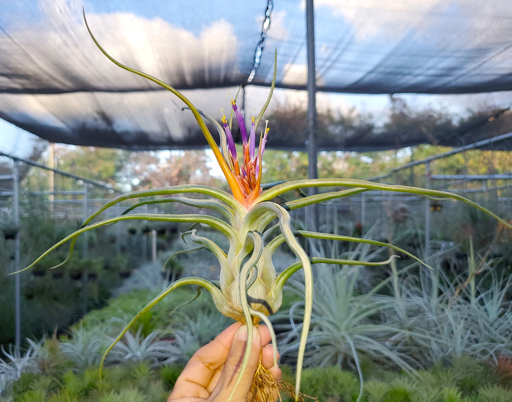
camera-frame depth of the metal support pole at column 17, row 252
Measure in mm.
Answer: 3597 millimeters.
